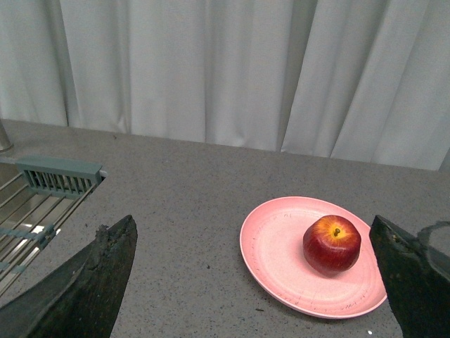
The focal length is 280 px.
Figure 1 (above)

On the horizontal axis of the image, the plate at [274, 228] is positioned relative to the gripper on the right.
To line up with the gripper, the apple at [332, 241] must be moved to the left in this image.
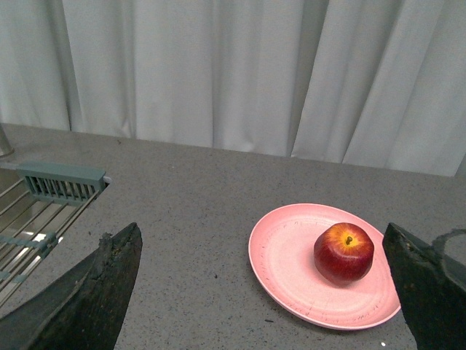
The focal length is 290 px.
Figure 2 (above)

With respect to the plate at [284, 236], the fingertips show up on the left side of the frame.
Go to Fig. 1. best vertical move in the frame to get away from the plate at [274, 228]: up
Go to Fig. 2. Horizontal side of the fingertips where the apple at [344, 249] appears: right
